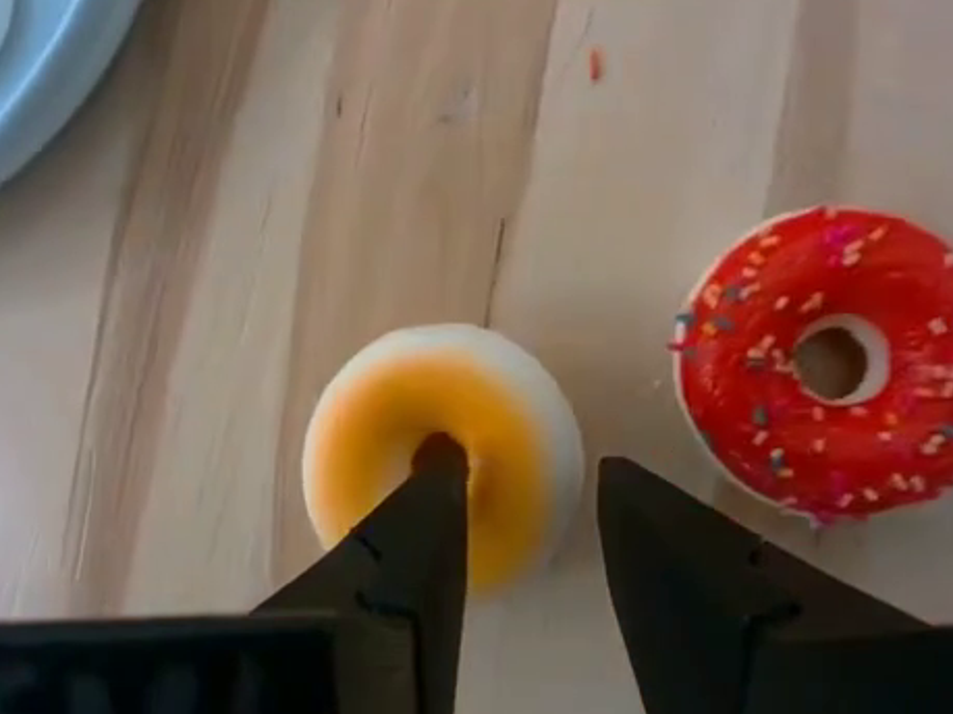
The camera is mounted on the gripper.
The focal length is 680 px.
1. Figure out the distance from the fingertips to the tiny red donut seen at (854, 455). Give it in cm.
4.8 cm away.
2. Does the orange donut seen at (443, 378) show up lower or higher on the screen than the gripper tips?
The orange donut seen at (443, 378) is higher in the frame.
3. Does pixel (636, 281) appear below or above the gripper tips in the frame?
Pixel (636, 281) appears above the gripper tips in the frame.
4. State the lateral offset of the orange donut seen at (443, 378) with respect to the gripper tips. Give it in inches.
Roughly 0.6 in to the left for the orange donut seen at (443, 378).
